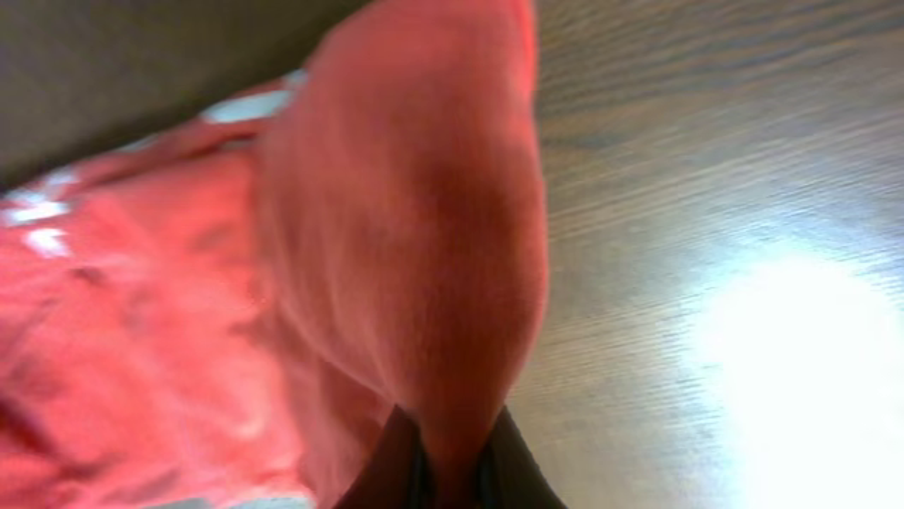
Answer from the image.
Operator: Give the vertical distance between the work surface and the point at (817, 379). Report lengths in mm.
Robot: 0
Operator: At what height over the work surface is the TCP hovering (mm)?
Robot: 105
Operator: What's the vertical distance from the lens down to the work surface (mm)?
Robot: 181
